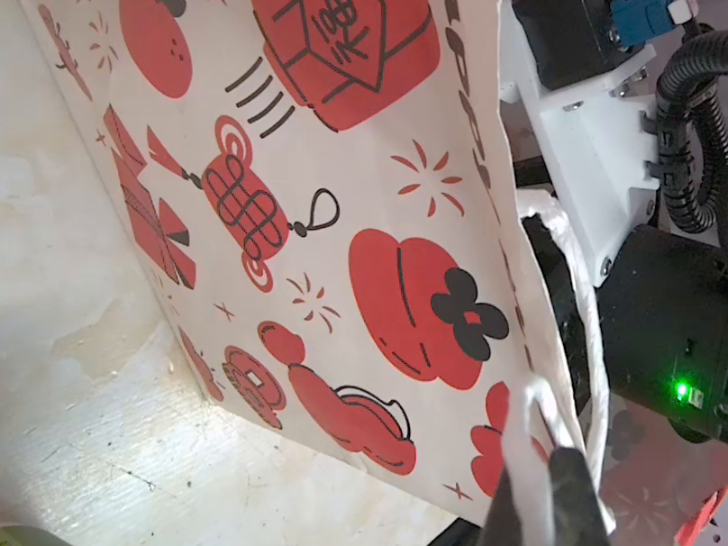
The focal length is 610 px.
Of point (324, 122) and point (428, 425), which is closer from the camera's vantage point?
point (324, 122)

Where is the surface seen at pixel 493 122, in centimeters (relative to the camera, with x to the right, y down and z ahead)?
(2.6, -2.9, 12.0)

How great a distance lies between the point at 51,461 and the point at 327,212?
0.668 feet

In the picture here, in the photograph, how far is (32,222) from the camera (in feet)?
1.00

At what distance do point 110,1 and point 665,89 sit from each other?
0.18 metres

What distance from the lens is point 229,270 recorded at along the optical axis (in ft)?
0.83

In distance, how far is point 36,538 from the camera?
30.0cm

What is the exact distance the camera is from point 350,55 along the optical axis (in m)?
0.15

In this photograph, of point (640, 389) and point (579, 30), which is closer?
point (579, 30)

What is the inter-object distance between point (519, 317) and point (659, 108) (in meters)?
0.07

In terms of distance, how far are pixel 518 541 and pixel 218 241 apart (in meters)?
0.19

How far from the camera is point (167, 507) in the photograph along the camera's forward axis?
0.37m

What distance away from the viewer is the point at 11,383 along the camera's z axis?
0.31 meters

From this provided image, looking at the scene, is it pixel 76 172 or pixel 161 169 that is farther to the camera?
pixel 76 172

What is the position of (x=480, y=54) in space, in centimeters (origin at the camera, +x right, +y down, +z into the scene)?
(2.2, -4.0, 11.4)

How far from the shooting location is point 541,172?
0.542 ft

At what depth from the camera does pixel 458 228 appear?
0.15m
